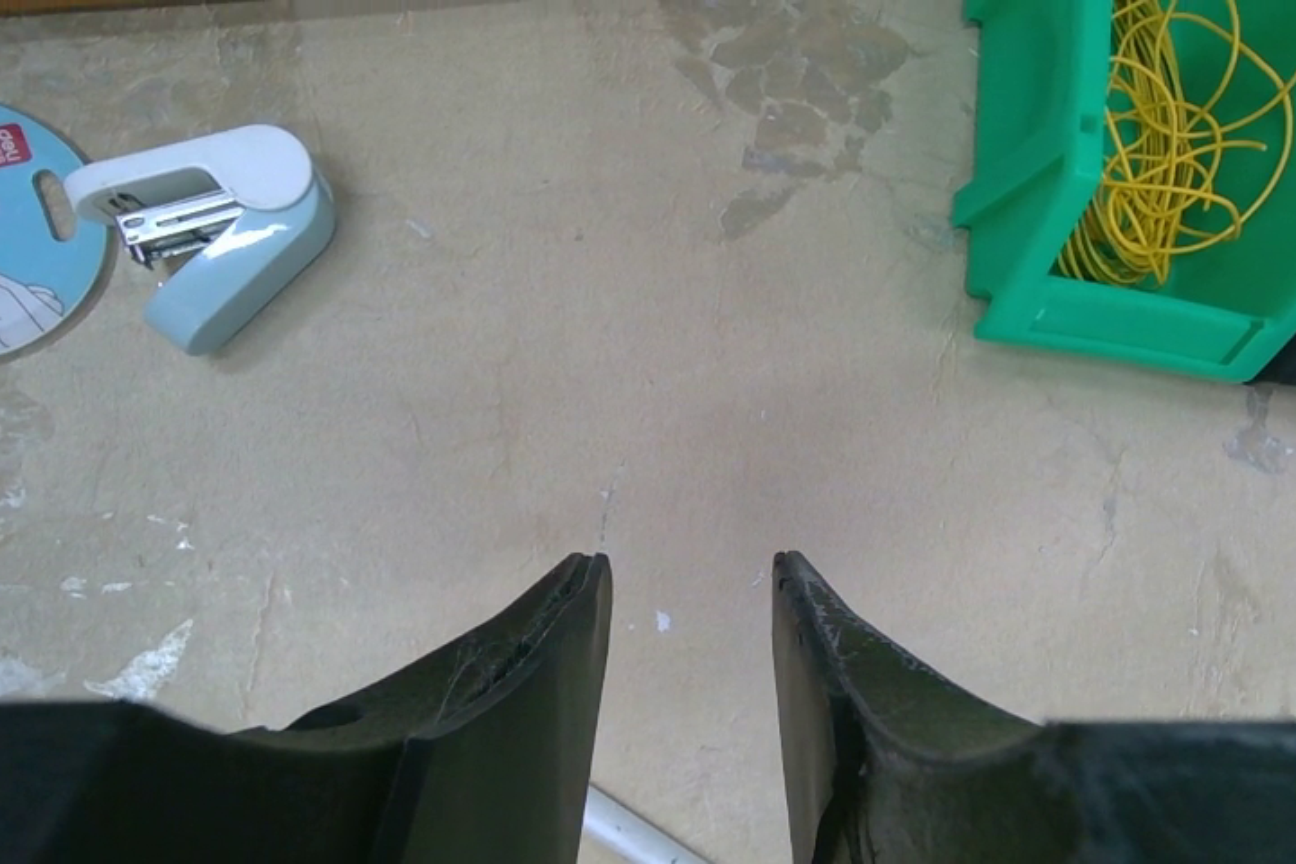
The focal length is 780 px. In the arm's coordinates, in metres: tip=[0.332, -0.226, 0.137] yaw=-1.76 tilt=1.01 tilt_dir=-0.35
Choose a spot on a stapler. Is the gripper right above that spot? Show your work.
Stapler: at (216, 197)
Going straight down, the gripper lands at: (619, 566)
Error right in the picture ≈ -0.123 m
Error up in the picture ≈ 0.106 m
Picture right, in the arm's axes = (cos(yaw), sin(yaw)) = (cos(-1.76), sin(-1.76)) = (-0.188, -0.982)
Picture up, in the arm's axes = (-sin(yaw), cos(yaw)) = (0.982, -0.188)
Move = error right · picture right + error up · picture up = -0.123 · (-0.188, -0.982) + 0.106 · (0.982, -0.188) = (0.127, 0.101) m
New position = tip + move = (0.332, -0.226) + (0.127, 0.101) = (0.459, -0.125) m
Length of the move = √(0.127² + 0.101²) = 0.162 m
Lined up (within 0.02 m)? 0.162 ≥ 0.02, so no
